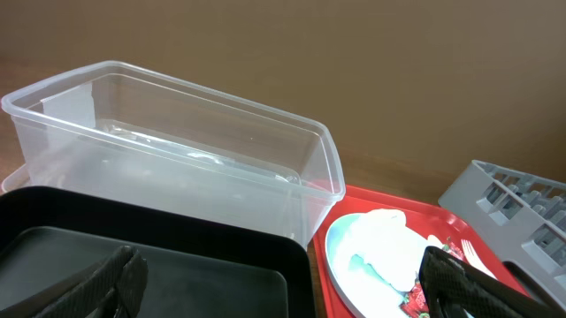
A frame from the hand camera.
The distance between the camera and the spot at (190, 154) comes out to 42.4 centimeters.
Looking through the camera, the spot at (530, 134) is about 65.8 centimeters away.
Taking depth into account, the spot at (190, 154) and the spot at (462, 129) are 58.5 centimeters apart.
